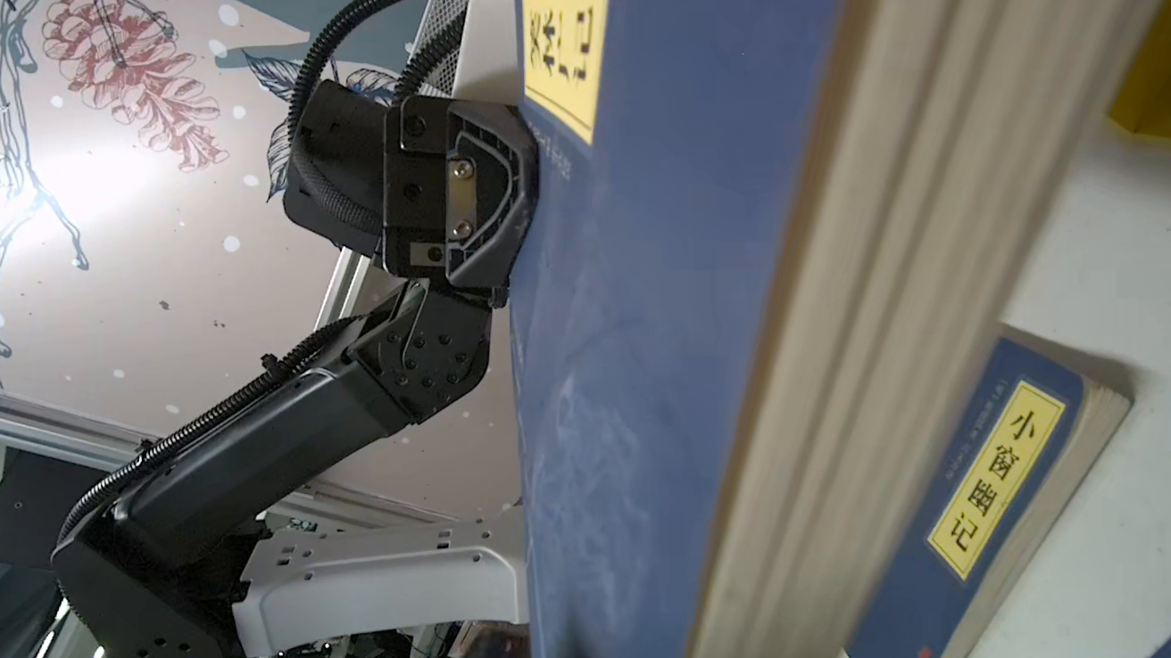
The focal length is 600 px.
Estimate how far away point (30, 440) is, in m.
0.64
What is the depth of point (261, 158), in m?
0.61
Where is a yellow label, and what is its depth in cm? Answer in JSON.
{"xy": [1026, 422], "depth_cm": 28.6}
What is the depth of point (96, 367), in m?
0.66
